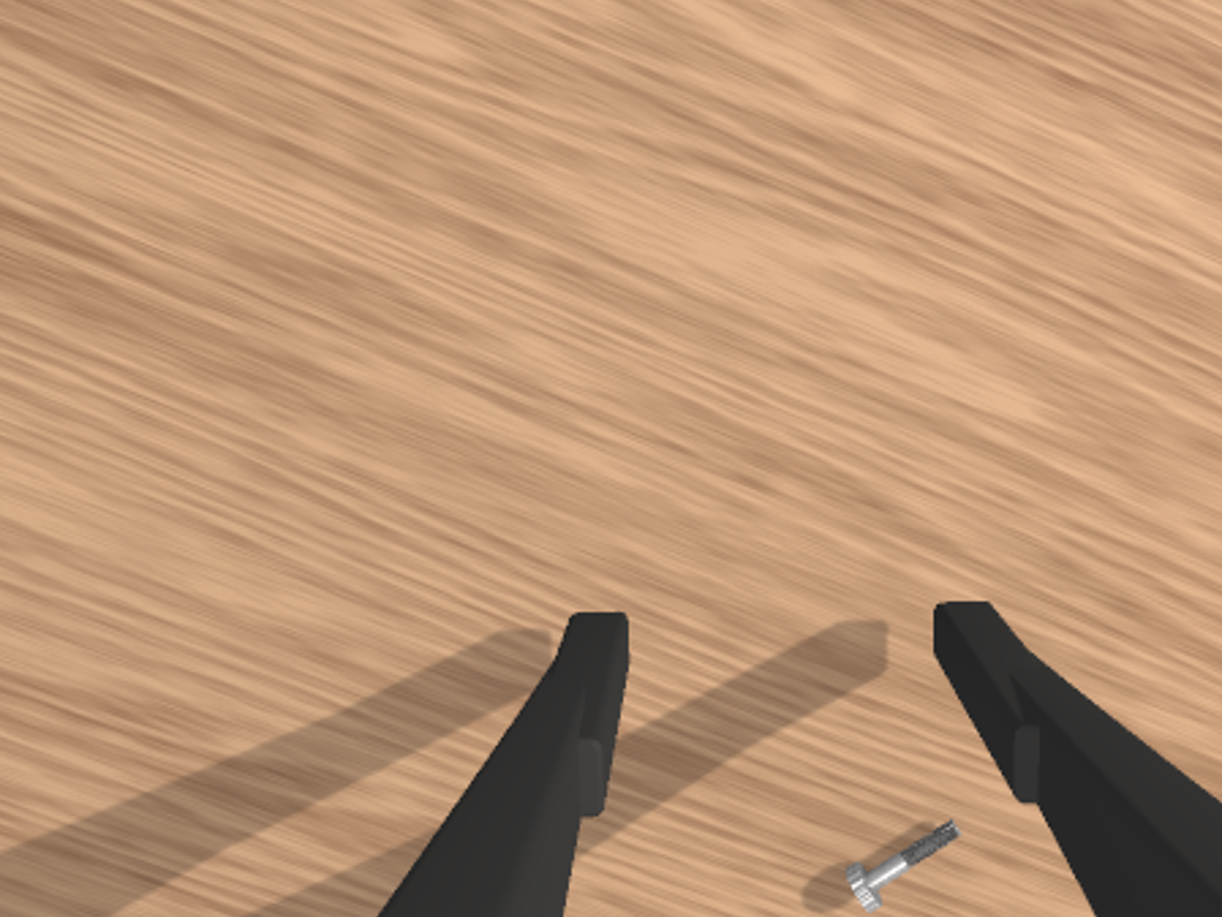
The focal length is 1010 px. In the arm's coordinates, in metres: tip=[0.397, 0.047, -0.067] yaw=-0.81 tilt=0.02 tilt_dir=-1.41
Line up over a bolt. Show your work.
Bolt: at (896, 866)
Going straight down, the gripper lands at: (774, 608)
Gap right in the picture ≈ 0.018 m
Gap up in the picture ≈ -0.041 m
Picture right, in the arm's axes = (cos(yaw), sin(yaw)) = (cos(-0.81), sin(-0.81)) = (0.689, -0.724)
Picture up, in the arm's axes = (-sin(yaw), cos(yaw)) = (0.724, 0.689)
Move = gap right × picture right + gap up × picture up = 0.018 × (0.689, -0.724) + (-0.041) × (0.724, 0.689) = (-0.017, -0.041) m
New position = tip + move = (0.397, 0.047) + (-0.017, -0.041) = (0.380, 0.006) m
Length of the move = √((-0.017)² + (-0.041)²) = 0.044 m
Lined up already (within 0.02 m)? 0.044 ≥ 0.02, so no
